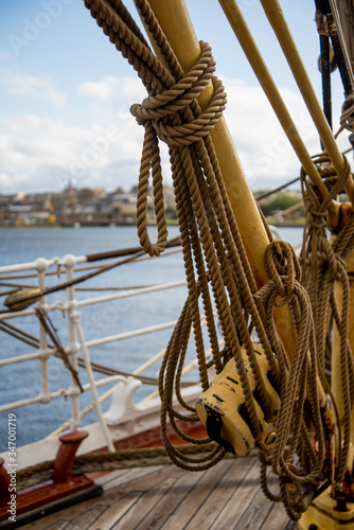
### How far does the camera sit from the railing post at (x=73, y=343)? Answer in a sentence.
I'd say 4.03 metres.

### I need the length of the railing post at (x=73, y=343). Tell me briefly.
Roughly 0.90 metres.

